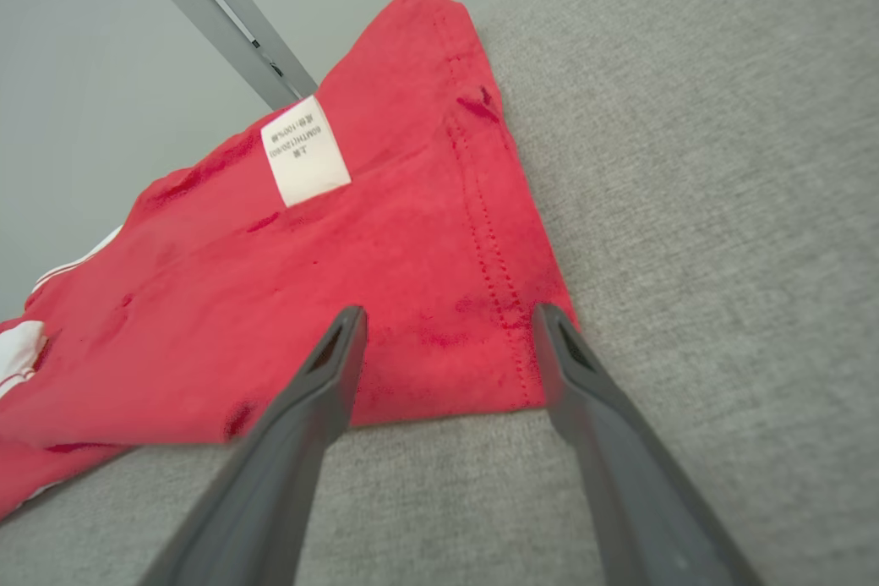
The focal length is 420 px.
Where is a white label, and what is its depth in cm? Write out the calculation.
Location: (307, 151)
Endpoints: (285, 111), (319, 195)
Apparent size = √((319 - 285)² + (195 - 111)²) = 91 px
Physical size ≈ 3.2 cm
Distance from the camera = focal length · physical size / apparent size = 420 · 3.2 / 91 = 14.8 cm
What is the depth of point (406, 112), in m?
0.18
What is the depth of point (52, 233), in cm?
72.9
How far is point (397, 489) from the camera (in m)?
0.10
